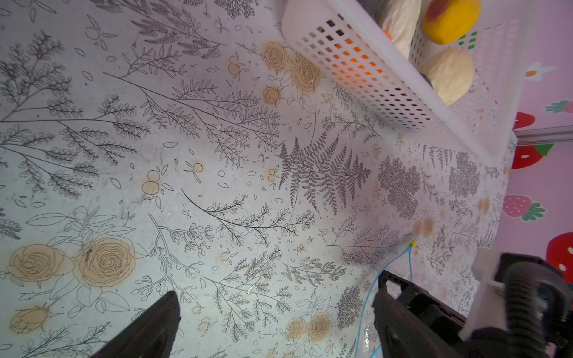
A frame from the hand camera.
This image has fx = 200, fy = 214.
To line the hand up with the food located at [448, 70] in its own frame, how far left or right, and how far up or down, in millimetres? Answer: Right: 232 mm, then up: 100 mm
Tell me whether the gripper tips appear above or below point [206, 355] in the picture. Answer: Above
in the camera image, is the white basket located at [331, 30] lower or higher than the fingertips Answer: Higher
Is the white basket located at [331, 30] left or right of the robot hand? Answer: Right
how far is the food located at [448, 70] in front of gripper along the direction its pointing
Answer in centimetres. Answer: Roughly 24.1 cm
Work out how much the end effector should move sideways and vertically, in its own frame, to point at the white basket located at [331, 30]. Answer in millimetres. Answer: Right: 46 mm, then up: 122 mm
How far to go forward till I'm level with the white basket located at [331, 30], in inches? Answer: Roughly 5.4 in
